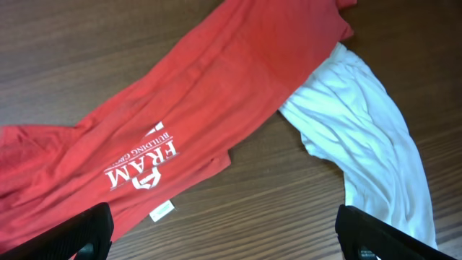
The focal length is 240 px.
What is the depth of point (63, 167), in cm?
33.2
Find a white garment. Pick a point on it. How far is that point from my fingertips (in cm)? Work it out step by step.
Where the fingertips would meet: at (228, 215), depth ≈ 9.5 cm
White garment: at (361, 123), depth ≈ 33.6 cm
Ahead = object depth - fingertip depth = 33.6 - 9.5 = 24.1 cm
Right of the fingertips ≈ 19.1 cm
Down from the fingertips ≈ -4.3 cm
Total distance = √(ahead² + right² + down²) = √(24.1² + 19.1² + (-4.3)²) = 31.1 cm
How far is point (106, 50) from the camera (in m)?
0.37
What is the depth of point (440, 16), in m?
0.39
